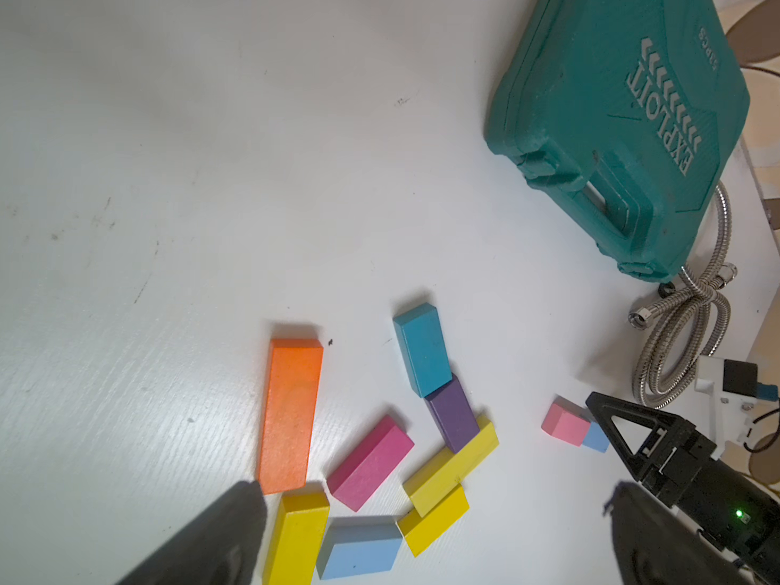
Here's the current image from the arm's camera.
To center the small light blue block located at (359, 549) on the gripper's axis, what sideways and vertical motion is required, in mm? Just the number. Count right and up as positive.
-59, -187
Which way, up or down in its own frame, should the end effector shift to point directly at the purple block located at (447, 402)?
down
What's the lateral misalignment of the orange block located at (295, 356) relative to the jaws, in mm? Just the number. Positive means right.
-83
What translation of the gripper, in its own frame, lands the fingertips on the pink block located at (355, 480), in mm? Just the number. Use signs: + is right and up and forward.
-58, -132, 108
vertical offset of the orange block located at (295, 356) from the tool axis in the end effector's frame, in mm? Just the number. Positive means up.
-33
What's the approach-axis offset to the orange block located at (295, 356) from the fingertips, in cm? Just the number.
10.8
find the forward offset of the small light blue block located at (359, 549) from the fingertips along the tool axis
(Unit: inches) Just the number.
3.8
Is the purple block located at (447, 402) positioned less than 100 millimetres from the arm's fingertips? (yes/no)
No
